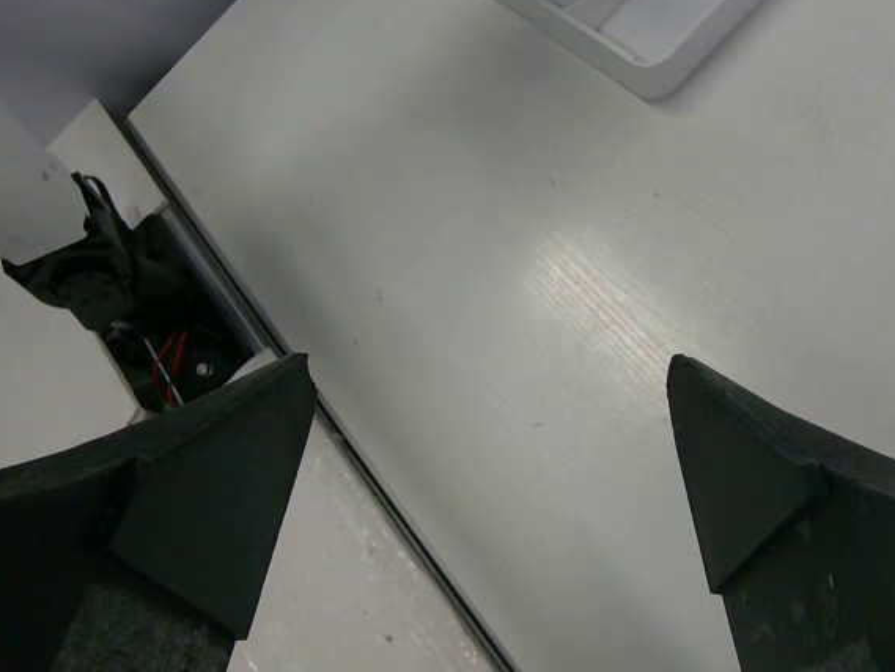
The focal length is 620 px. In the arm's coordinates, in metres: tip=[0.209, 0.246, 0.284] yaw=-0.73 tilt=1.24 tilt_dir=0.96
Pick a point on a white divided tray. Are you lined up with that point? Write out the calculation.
White divided tray: pixel (647, 35)
Where the gripper would land if lowered vertically: (645, 456)
Gap right in the picture ~ 0.026 m
Gap up in the picture ~ 0.309 m
Picture right, in the arm's axes = (cos(yaw), sin(yaw)) = (cos(-0.73), sin(-0.73)) = (0.745, -0.667)
Picture up, in the arm's axes = (-sin(yaw), cos(yaw)) = (0.667, 0.745)
Move = gap right * picture right + gap up * picture up = 0.026 * (0.745, -0.667) + 0.309 * (0.667, 0.745) = (0.225, 0.213) m
Target = tip + move = (0.209, 0.246) + (0.225, 0.213) = (0.434, 0.459) m
Distance to move = sqrt(0.225**2 + 0.213**2) = 0.310 m
Lined up (within 0.02 m)? 0.310 >= 0.02, so no
